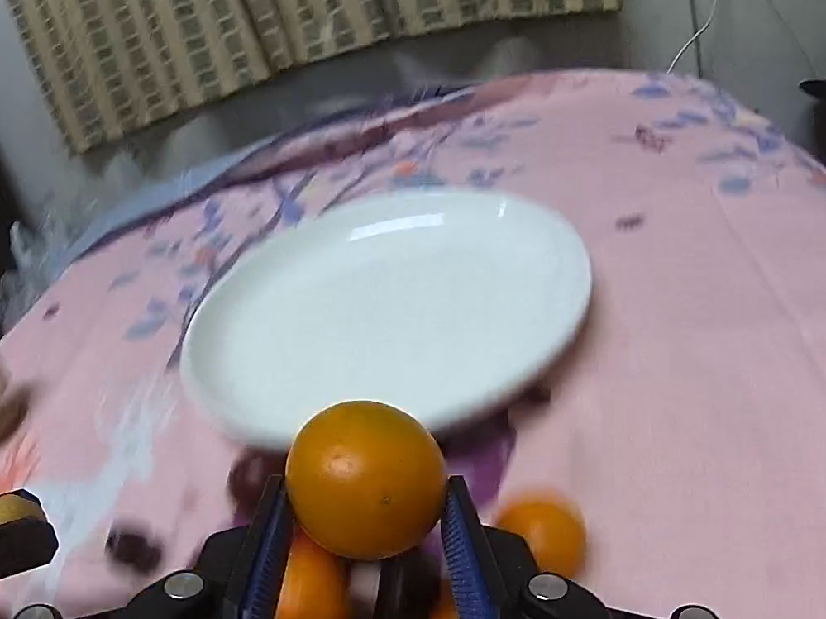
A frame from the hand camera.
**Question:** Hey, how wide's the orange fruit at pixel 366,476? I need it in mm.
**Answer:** Just about 36 mm.

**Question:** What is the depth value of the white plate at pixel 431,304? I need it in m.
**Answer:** About 0.32 m.

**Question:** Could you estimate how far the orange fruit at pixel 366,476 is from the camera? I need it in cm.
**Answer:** About 10 cm.

